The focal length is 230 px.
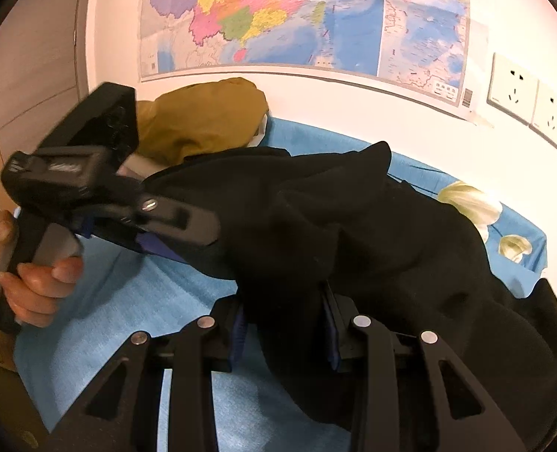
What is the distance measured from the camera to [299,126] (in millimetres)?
371

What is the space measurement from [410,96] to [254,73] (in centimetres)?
28.6

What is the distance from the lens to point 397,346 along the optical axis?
0.064 metres

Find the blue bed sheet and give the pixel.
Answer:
(162, 290)

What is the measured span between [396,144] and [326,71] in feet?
0.534

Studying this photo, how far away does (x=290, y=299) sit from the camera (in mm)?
102

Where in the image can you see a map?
(299, 23)

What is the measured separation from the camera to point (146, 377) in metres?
0.050

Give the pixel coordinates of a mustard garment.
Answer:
[206,119]

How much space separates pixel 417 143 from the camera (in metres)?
0.289

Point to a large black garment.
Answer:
(355, 235)

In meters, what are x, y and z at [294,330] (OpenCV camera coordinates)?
(0.007, 0.050, 0.101)

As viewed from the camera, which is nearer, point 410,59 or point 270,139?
point 410,59

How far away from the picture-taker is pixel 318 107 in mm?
335

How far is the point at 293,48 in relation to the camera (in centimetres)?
30.2

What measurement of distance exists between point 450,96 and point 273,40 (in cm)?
31.3

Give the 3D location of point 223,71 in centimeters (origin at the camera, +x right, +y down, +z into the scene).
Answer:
(-12.1, -33.5, 40.2)

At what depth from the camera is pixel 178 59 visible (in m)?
0.443

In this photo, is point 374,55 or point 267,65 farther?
point 267,65

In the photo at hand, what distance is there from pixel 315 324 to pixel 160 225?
3.30 inches
